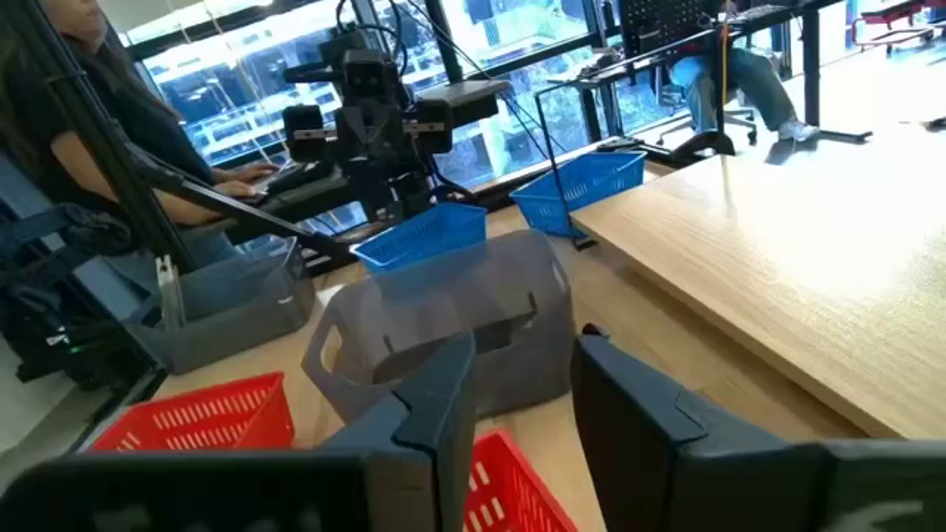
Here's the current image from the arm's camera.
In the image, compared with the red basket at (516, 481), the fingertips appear higher.
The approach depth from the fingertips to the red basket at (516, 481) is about 8.6 cm.
